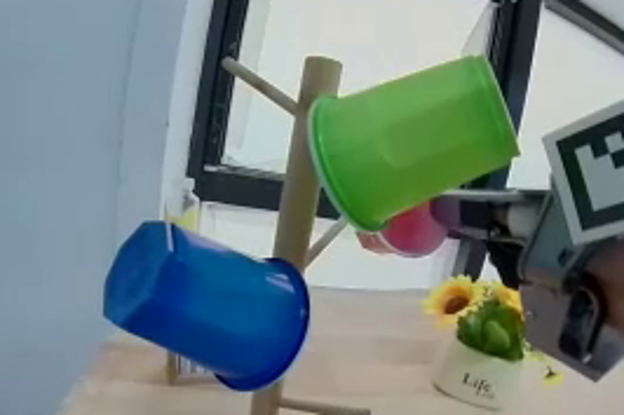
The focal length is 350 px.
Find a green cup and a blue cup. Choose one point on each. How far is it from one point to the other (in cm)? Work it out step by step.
Green cup: pixel (407, 139), depth ≈ 13.6 cm
Blue cup: pixel (231, 310), depth ≈ 14.1 cm
Offset in the image plane ≈ 9.9 cm
Depth offset = 14.1 − 13.6 = 0.5 cm
Total distance = √(offset in the image plane² + depth offset²) = √(9.9² + 0.5²) = 9.9 cm
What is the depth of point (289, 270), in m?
0.184
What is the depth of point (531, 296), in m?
0.213
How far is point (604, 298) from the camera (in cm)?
17.9
